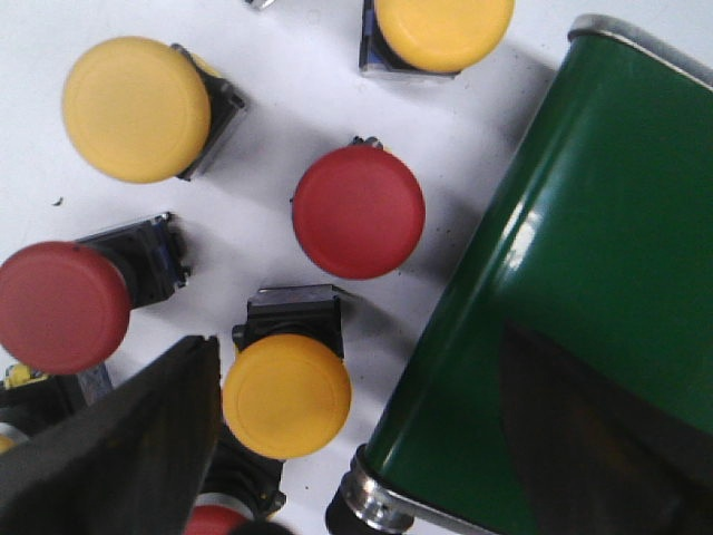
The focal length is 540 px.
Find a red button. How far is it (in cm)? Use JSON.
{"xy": [359, 213], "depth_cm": 15.3}
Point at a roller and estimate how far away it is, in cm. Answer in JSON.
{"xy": [384, 507], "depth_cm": 17.5}
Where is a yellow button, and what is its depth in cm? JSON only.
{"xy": [286, 395], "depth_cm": 16.2}
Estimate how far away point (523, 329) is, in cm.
11.7
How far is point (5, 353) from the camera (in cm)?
23.4
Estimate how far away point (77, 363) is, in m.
0.157
